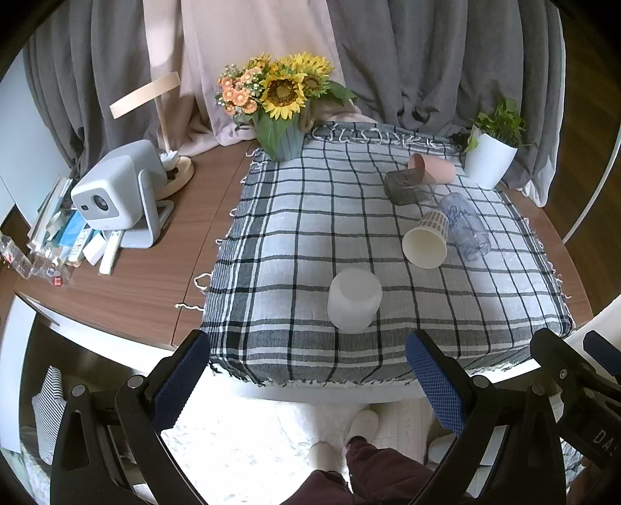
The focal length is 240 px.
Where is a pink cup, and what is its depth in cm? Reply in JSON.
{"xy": [433, 169], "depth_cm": 44.7}
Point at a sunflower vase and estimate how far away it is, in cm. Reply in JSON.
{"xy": [282, 133], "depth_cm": 40.1}
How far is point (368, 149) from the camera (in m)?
0.588
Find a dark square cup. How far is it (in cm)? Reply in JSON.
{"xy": [408, 187], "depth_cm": 40.9}
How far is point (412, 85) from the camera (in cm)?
46.7
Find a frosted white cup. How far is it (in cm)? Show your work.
Pixel: (354, 300)
Edge pixels: (328, 295), (379, 307)
Size in pixels = sqrt((379 - 328)^2 + (307 - 295)^2) = 52 px
Actual size: about 6.2 cm
Depth = focal length * actual size / size in pixels = 240 * 6.2 / 52 = 28.6 cm
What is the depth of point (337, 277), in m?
0.283
